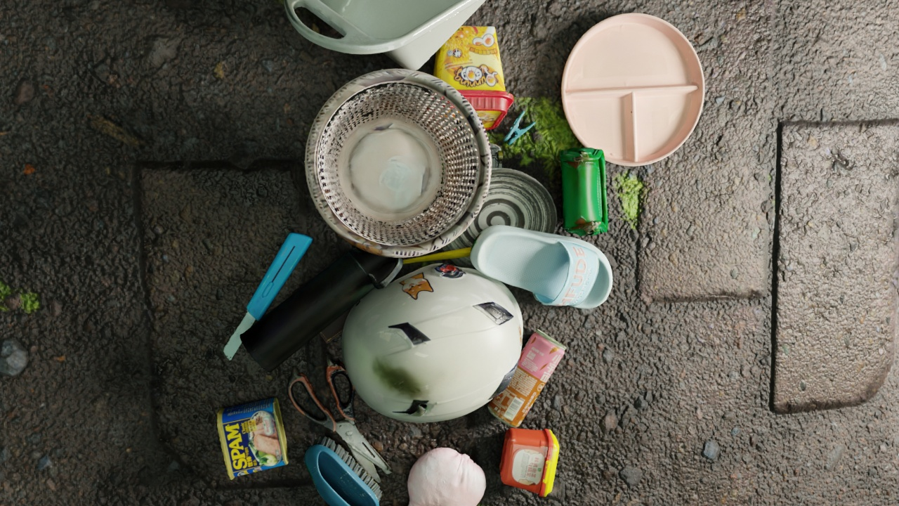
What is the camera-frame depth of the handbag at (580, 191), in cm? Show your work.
Opposite edges: (582, 147), (586, 234)
Real size parallel to the image plane ≈ 12.8 cm
Size in the image = √((586 − 582)² + (234 − 147)²) = 87 px
Focal length ≈ 640 px
Depth = focal length × real size ÷ size in the image = 640 × 12.8 ÷ 87 = 94.2 cm
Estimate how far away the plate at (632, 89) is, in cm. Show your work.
Opposite edges: (632, 13), (632, 166)
Real size parallel to the image plane ≈ 23.6 cm
Size in the image = 166 − 13 = 153 px
Depth = focal length × real size ÷ size in the image = 640 × 23.6 ÷ 153 = 98.7 cm
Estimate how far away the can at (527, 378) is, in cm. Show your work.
Opposite edges: (552, 338), (501, 420)
Real size parallel to the image plane ≈ 15.0 cm
Size in the image = √((552 − 501)² + (420 − 338)²) = 97 px
Depth = focal length × real size ÷ size in the image = 640 × 15.0 ÷ 97 = 99.0 cm
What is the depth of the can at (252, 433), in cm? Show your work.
Opposite edges: (245, 403), (260, 470)
Real size parallel to the image plane ≈ 10.1 cm
Size in the image = √((260 − 245)² + (470 − 403)²) = 69 px
Depth = focal length × real size ÷ size in the image = 640 × 10.1 ÷ 69 = 93.7 cm
